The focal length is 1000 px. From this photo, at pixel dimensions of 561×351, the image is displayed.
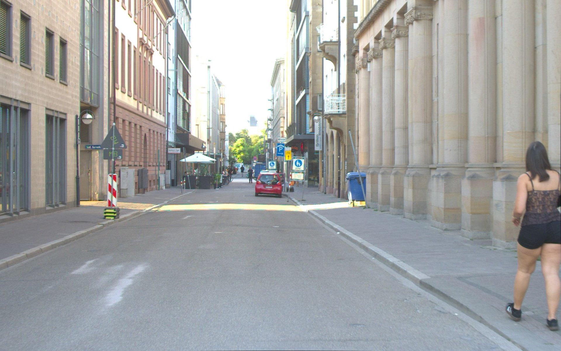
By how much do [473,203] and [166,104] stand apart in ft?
168

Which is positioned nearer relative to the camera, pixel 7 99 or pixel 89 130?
pixel 7 99

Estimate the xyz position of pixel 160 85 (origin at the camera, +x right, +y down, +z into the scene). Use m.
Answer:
(-7.87, -5.72, 66.70)

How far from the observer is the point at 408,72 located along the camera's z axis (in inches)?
1248

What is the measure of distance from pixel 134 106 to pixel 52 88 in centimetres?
2042

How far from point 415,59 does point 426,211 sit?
19.6ft

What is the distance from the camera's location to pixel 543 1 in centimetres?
1783

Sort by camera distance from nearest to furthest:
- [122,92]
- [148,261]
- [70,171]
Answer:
[148,261] < [70,171] < [122,92]

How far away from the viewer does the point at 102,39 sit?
43370 mm

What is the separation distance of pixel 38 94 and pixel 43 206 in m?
3.48

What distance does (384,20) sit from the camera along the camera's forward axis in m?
37.2

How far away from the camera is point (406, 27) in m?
31.6

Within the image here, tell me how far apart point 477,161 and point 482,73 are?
2.94 meters

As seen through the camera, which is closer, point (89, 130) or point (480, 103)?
point (480, 103)

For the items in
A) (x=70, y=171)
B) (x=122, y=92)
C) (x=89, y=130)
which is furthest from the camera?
(x=122, y=92)

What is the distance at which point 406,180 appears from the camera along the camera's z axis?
31.5 metres

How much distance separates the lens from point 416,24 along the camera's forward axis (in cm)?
3162

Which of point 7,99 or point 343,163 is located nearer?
point 7,99

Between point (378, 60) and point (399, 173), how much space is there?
312 inches

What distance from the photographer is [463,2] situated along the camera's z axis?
23434mm

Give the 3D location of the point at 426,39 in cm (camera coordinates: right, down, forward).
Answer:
(414, -370, 2805)

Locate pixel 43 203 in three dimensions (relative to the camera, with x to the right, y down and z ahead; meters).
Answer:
(-7.21, 0.97, 30.65)

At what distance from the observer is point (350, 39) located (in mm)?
51977
